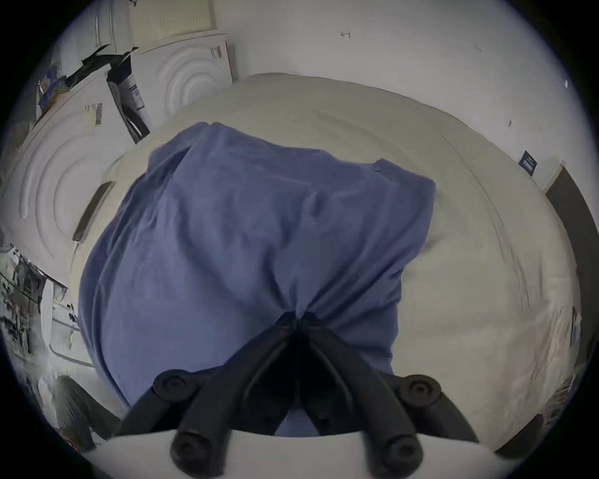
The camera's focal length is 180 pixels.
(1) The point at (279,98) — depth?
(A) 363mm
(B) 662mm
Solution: (A)
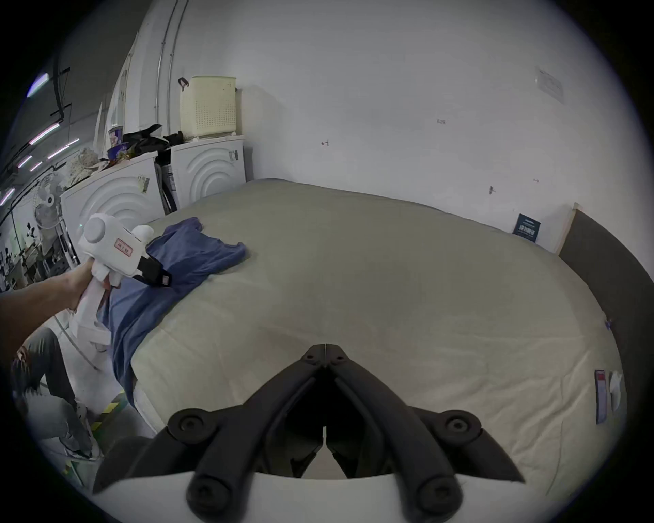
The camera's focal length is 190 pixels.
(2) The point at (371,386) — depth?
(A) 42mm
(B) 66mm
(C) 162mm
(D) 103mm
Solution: (B)
